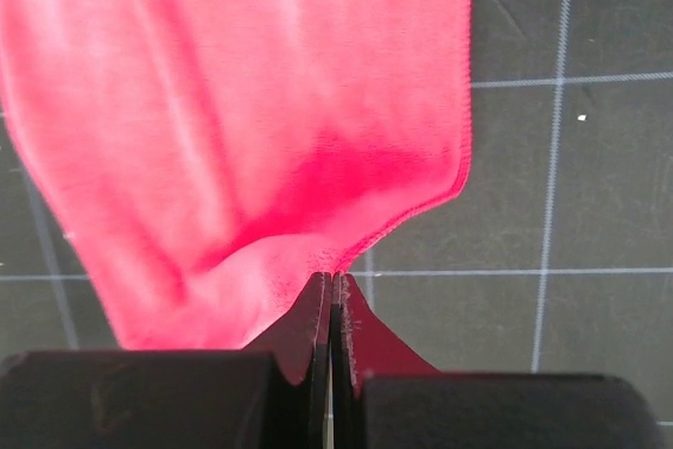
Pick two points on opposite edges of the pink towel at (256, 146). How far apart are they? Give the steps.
True size ≈ 26.3 cm
Edges: (17, 146), (469, 146)
Size in pixels = 469 − 17 = 452 px
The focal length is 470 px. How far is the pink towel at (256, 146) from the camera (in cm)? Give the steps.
Depth = focal length × true size / size in pixels = 470 × 26.3 / 452 = 27.3 cm
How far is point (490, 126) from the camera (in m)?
0.25
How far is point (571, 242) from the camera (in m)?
0.27
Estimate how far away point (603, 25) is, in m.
0.23
